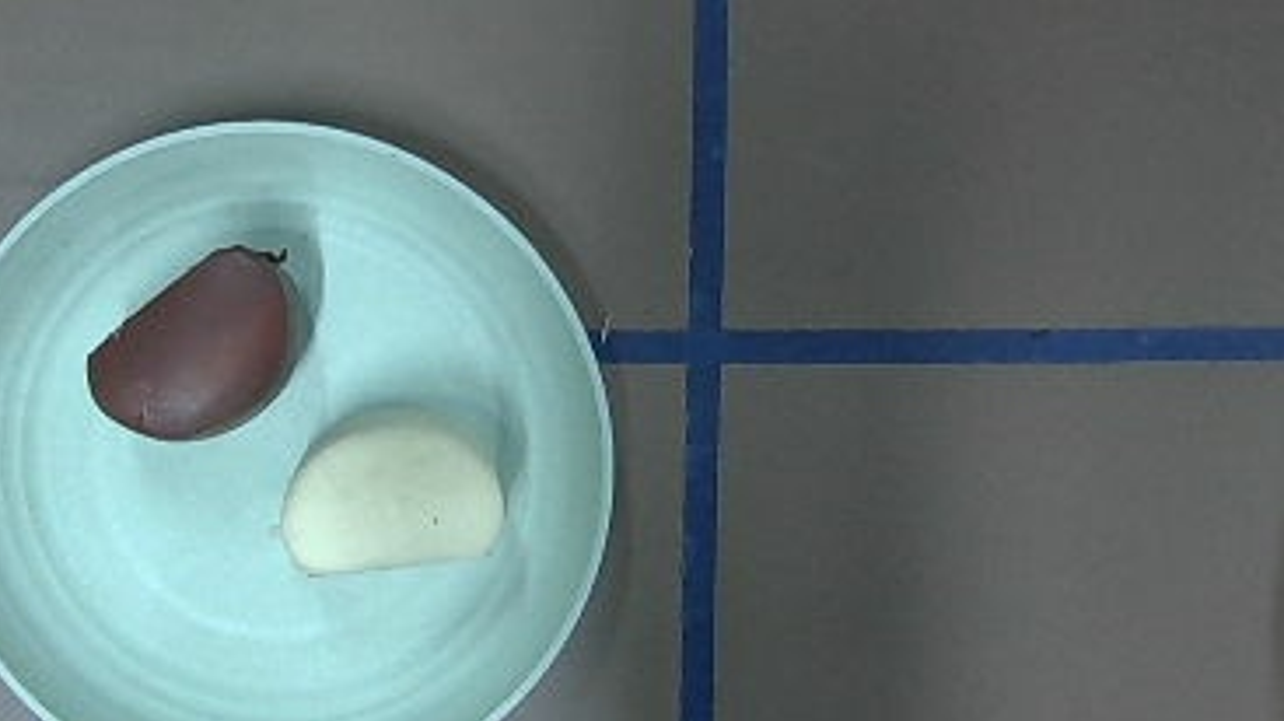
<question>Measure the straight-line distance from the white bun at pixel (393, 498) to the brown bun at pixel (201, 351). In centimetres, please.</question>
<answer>6.7</answer>
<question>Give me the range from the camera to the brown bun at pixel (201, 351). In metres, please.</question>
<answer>0.447</answer>
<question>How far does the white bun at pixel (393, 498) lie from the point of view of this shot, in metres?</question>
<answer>0.451</answer>
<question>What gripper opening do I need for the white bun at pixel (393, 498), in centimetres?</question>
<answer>5.9</answer>
